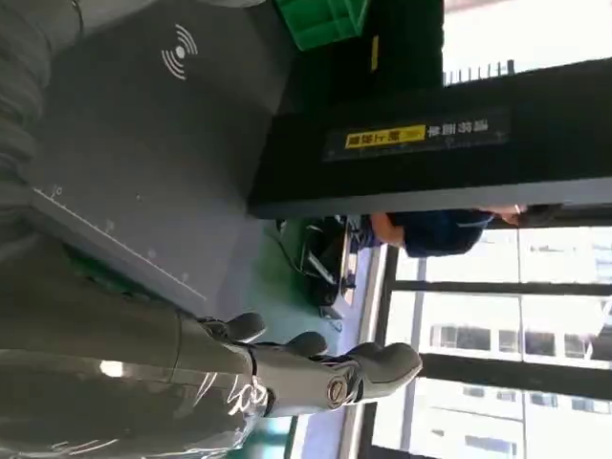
Which sits further from the lens, the point at (118, 202) or the point at (249, 205)? the point at (249, 205)
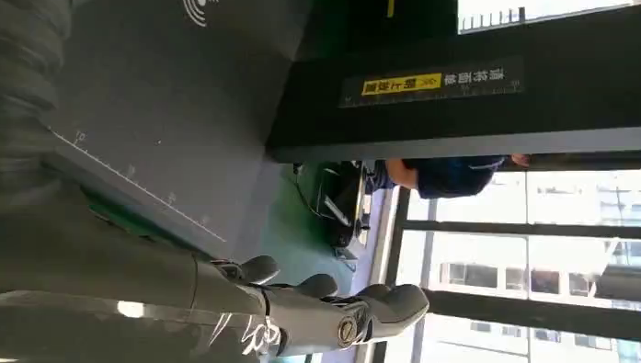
Which sits further from the lens, the point at (85, 127) or the point at (576, 104)? the point at (576, 104)
